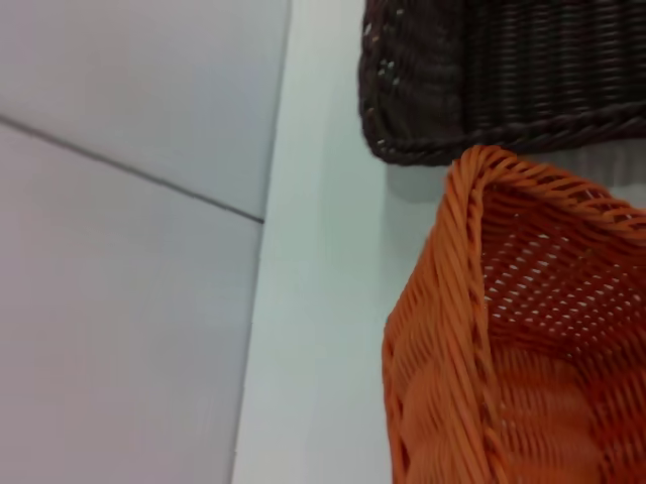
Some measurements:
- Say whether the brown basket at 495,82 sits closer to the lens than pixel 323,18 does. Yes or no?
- yes
